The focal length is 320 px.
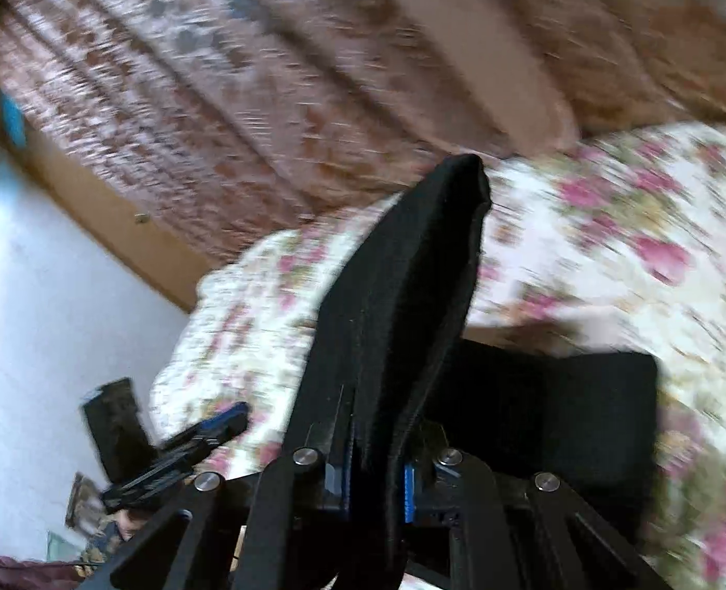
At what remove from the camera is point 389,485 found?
7.9cm

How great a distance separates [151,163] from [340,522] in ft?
2.848

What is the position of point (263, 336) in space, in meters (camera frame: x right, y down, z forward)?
(-0.189, 0.077, 0.584)

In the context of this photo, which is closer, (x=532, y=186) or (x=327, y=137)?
(x=532, y=186)

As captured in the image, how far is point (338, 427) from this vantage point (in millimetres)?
91

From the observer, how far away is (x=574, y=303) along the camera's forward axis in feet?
0.791

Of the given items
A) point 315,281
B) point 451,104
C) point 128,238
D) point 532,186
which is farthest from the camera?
point 128,238

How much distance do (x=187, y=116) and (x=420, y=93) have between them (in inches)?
18.15

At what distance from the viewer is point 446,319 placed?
0.102m

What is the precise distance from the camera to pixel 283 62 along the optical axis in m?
0.374

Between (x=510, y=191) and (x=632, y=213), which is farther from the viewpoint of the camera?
(x=510, y=191)

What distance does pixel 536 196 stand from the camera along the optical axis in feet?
1.115

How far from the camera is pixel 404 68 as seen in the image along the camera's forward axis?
0.364 metres

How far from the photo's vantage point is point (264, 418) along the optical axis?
1.375 ft

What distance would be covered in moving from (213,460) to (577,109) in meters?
0.778

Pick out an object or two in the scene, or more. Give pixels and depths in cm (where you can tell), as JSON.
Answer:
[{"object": "pants", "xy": [407, 286], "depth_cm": 10.4}, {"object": "white wall", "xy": [28, 302]}]

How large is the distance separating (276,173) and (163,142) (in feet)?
0.965

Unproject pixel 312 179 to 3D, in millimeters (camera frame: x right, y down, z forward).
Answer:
(-101, -229, 602)
